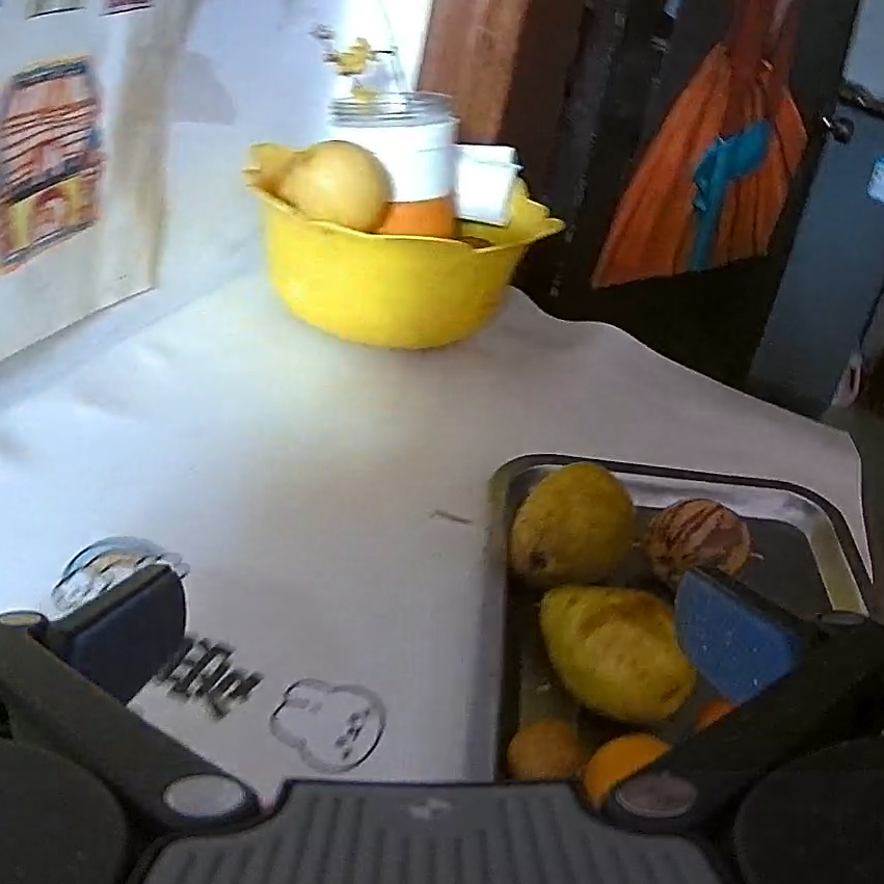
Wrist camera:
For the yellow fruit @ 339,183, the width is 6.2 centimetres.
The estimated distance from the yellow-green fruit @ 576,520 to the striped fruit @ 691,535 is 5.7 centimetres.
In this image, the depth of the yellow bowl is roughly 46.4 centimetres.
The scene depth at the striped fruit @ 691,535 is 33.2 centimetres.
The distance separating the yellow fruit @ 339,183 and the yellow bowl @ 391,291 is roughly 7.6 centimetres.
The distance between the camera and the yellow-green fruit @ 576,520 comes out to 32.4 centimetres.
